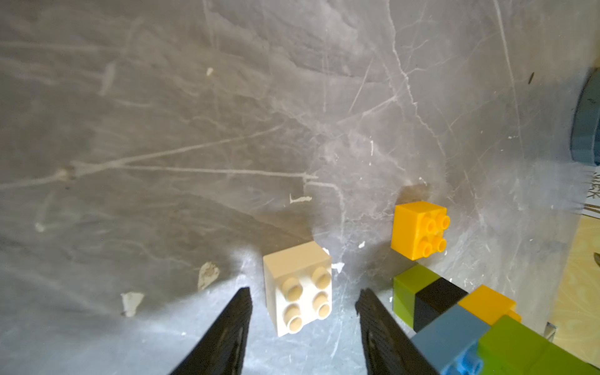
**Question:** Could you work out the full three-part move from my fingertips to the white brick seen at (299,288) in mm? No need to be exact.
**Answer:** left 1, up 1 and forward 5

